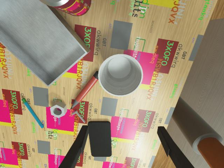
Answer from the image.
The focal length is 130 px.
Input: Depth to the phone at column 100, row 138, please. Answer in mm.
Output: It's 408 mm away.
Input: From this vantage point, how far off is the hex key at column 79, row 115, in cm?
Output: The camera is 38.0 cm from the hex key at column 79, row 115.
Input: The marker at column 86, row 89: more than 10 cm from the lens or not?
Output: yes
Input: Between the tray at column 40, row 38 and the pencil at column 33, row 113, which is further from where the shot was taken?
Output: The more distant is the pencil.
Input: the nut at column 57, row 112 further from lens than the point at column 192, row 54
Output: yes
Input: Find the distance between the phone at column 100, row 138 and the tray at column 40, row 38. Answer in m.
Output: approx 0.330 m
